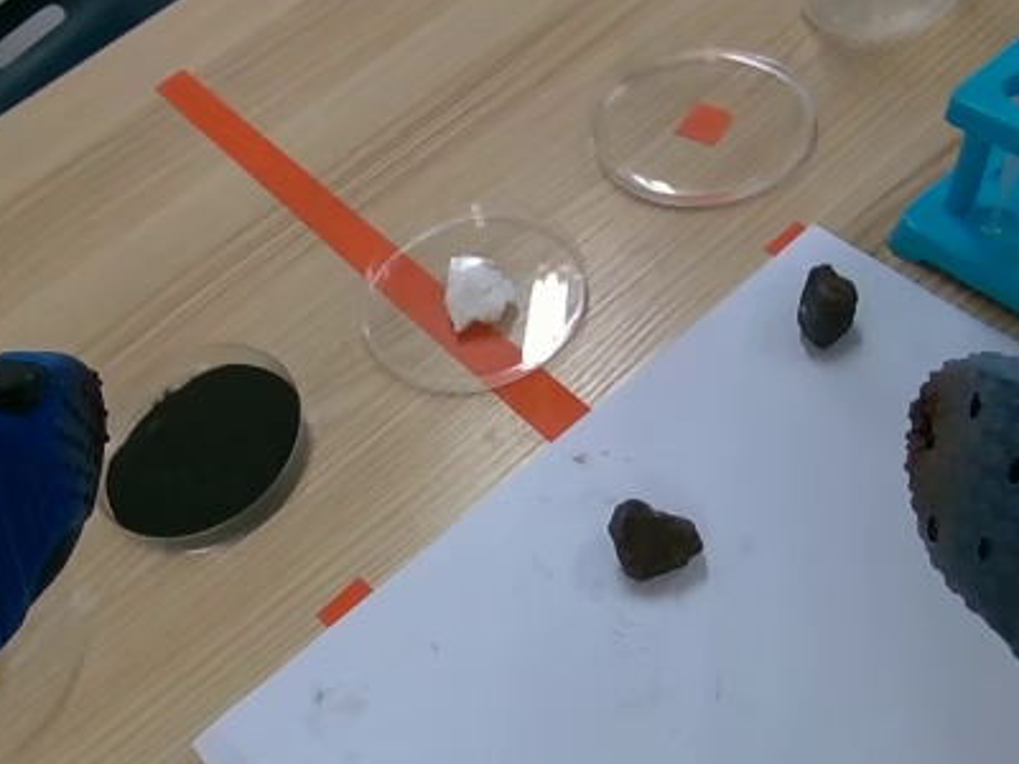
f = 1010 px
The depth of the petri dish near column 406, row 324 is 16.3 inches.
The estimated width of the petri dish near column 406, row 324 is 3.7 inches.
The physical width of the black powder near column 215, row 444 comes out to 3.2 inches.
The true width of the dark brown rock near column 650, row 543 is 1.0 inches.
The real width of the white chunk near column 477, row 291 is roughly 1.0 inches.
